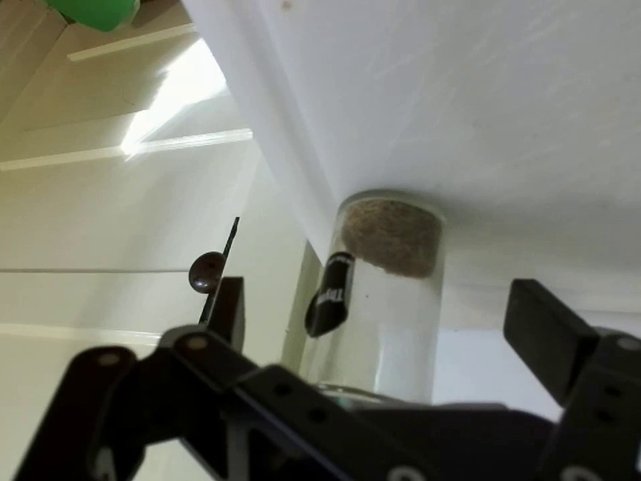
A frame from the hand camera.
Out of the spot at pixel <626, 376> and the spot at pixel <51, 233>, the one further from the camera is the spot at pixel <51, 233>.
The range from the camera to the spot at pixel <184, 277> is 703 mm.
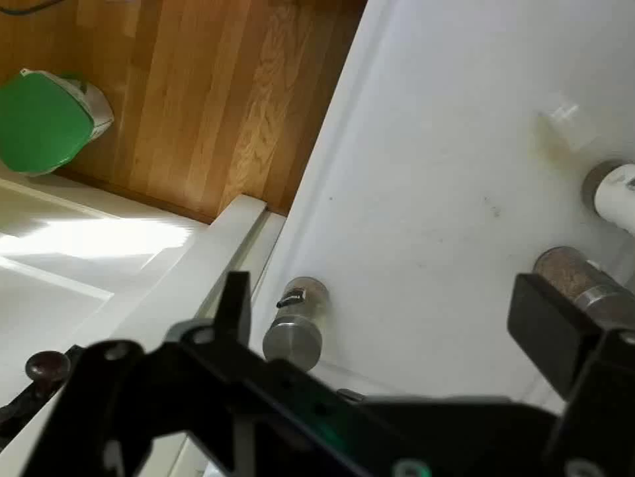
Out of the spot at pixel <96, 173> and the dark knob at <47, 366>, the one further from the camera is the spot at pixel <96, 173>.
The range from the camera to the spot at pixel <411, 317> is 450 mm.
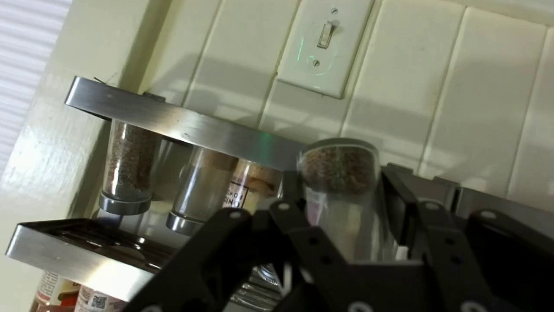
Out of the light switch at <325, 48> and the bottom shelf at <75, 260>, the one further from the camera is the light switch.
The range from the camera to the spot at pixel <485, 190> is 301 mm.
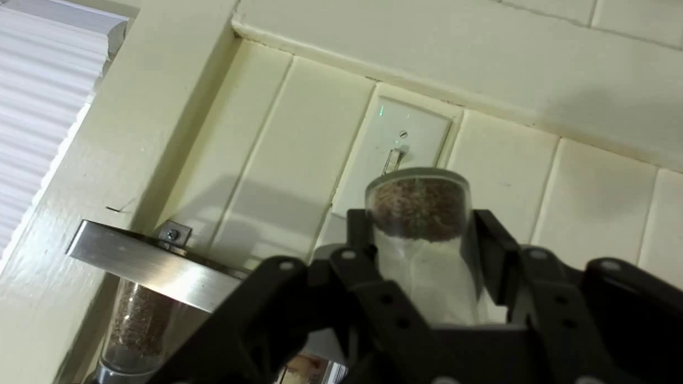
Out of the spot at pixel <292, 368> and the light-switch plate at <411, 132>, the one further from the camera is the light-switch plate at <411, 132>.
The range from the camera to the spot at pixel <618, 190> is 335 mm.
